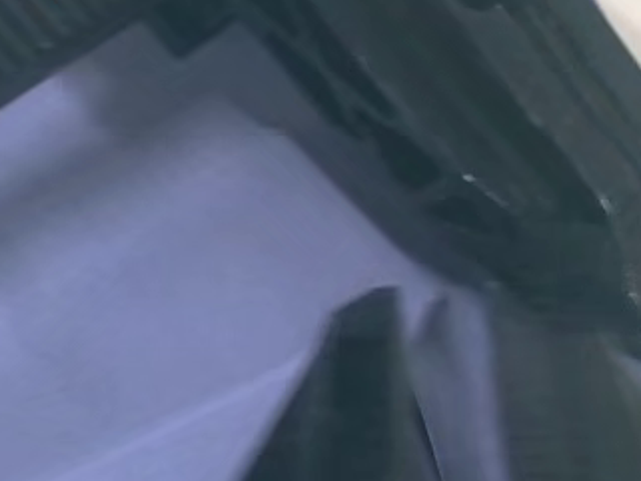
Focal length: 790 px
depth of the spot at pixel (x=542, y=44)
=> 3.6 inches.
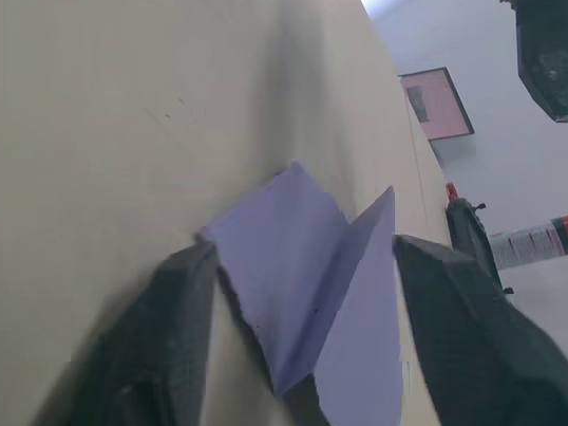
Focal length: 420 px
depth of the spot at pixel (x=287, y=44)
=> 8.4 inches.
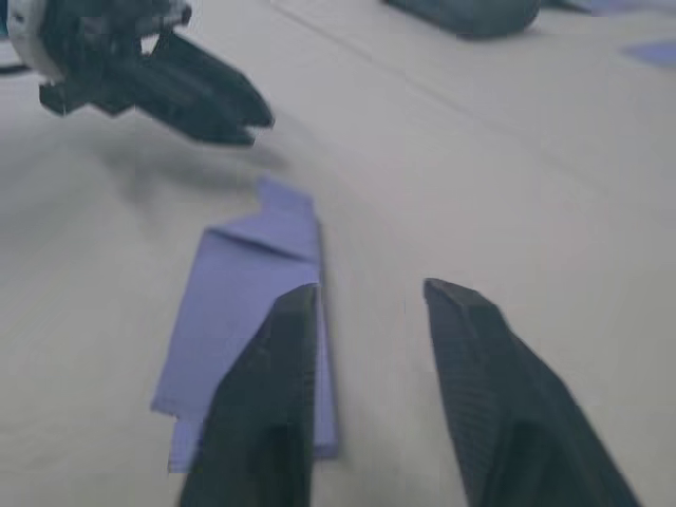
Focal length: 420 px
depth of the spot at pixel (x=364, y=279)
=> 7.6 inches.
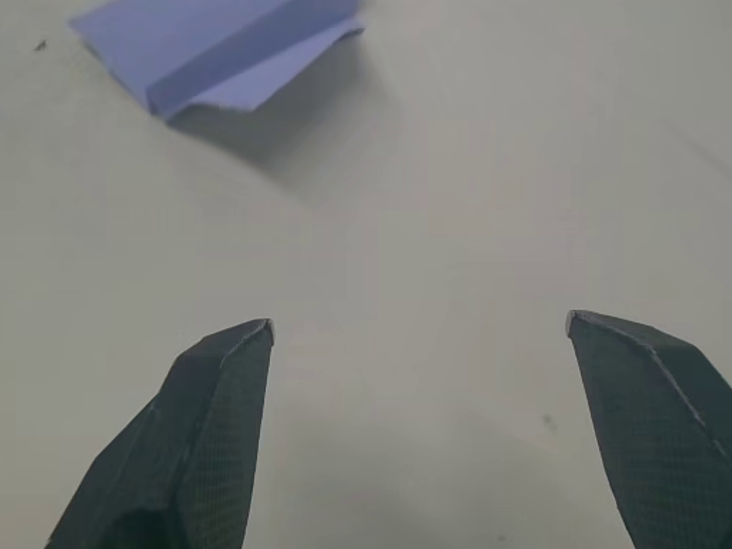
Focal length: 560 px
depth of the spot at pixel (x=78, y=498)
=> 2.4 inches.
